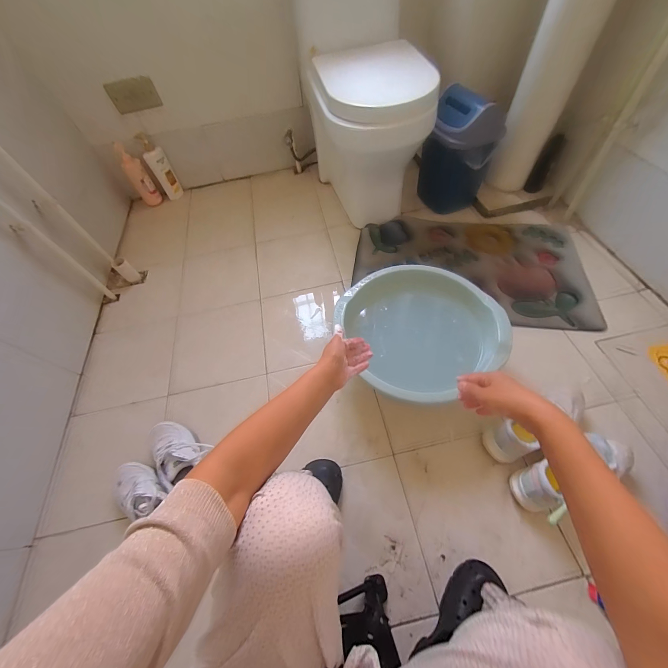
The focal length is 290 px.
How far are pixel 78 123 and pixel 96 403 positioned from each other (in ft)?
3.203

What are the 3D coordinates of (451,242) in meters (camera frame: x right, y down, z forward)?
(0.444, -0.344, 1.092)

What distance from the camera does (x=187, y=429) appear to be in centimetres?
77.0

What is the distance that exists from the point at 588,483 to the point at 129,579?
371 mm

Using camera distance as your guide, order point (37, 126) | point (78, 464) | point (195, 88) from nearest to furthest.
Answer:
point (78, 464) → point (37, 126) → point (195, 88)

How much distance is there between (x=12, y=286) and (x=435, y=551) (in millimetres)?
1253

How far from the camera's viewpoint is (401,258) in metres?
1.071

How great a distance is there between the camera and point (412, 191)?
4.041 ft

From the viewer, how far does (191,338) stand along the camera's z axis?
0.967 m

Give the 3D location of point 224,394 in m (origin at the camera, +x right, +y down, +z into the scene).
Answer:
(-0.318, 0.175, 0.839)

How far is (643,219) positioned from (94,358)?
5.979ft

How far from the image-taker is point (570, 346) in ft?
2.771

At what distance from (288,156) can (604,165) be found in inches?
49.74

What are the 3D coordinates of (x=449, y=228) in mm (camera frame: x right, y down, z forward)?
(452, -413, 1133)

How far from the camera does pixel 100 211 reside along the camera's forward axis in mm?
1102

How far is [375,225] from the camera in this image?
1.111m

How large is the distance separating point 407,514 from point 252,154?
154.8cm

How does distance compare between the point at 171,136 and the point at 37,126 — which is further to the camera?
the point at 171,136

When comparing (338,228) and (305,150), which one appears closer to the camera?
(338,228)

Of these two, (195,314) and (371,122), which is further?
(195,314)

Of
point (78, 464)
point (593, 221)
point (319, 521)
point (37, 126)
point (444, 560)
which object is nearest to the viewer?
point (319, 521)

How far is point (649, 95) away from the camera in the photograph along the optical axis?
81.1cm

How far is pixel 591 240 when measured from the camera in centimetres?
104.5
